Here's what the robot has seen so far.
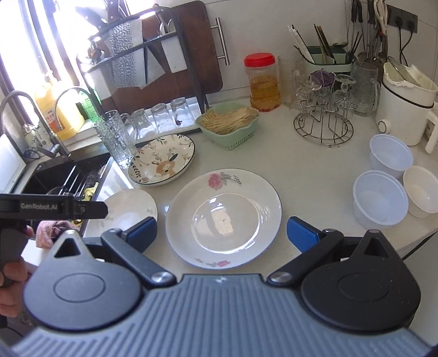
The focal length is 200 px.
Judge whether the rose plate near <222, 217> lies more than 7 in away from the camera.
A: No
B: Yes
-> B
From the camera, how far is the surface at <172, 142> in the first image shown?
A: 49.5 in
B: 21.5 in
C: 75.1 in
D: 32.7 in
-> B
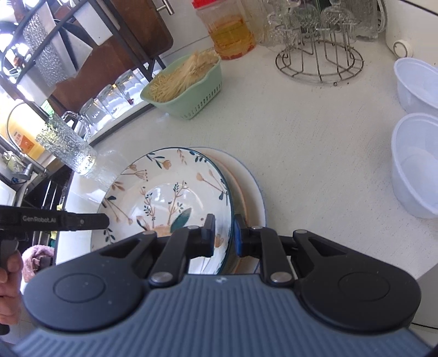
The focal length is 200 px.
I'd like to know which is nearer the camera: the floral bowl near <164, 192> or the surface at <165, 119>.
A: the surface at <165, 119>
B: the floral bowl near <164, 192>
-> B
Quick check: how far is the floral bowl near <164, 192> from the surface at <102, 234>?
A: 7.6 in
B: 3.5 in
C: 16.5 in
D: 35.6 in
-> B
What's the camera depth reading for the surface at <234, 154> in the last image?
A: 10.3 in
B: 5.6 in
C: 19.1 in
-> A
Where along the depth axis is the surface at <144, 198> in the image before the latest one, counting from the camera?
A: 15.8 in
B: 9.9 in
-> A
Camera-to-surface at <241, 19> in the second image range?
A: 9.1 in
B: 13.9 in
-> B
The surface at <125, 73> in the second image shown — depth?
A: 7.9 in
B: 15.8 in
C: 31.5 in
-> B
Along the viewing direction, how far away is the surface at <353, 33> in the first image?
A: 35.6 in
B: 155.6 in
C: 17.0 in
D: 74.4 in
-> C
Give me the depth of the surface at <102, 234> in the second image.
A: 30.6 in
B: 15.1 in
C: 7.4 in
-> C
